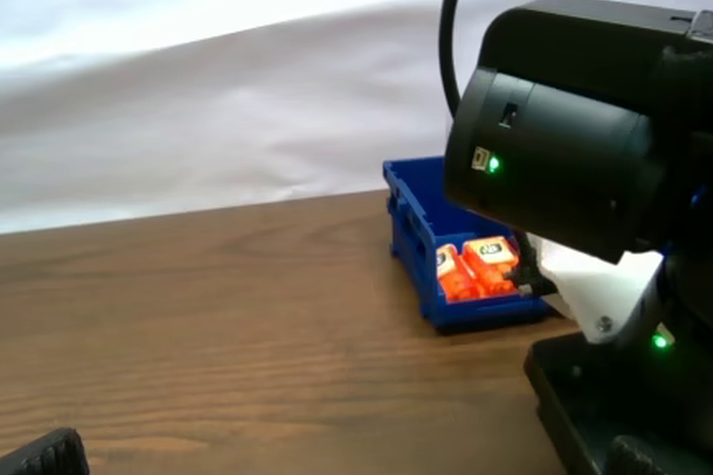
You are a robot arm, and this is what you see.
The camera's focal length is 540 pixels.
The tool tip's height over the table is 17.2 centimeters.
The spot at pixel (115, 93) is 13.9 centimeters above the table.
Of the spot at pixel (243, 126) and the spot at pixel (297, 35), the spot at pixel (243, 126) is lower.
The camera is 25.3 centimeters above the table.
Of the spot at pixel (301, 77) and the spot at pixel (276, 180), the spot at pixel (301, 77) is higher.
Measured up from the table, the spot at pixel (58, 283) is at 0.0 centimeters.
